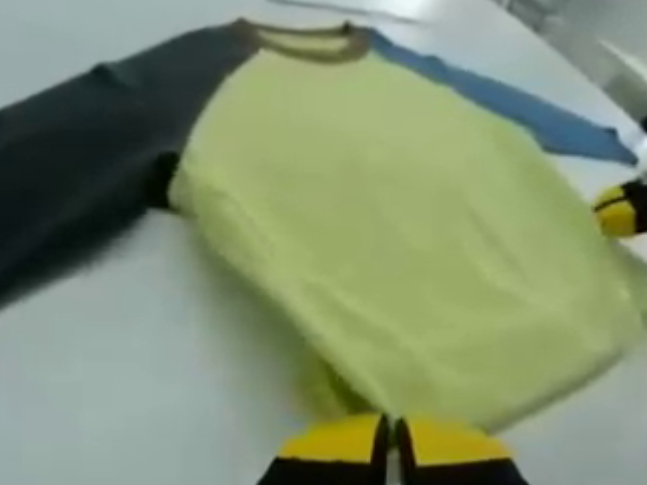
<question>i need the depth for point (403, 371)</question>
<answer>6.7 inches.</answer>
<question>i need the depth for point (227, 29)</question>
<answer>12.8 inches.</answer>
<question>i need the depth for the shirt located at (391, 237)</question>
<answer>9.0 inches.</answer>
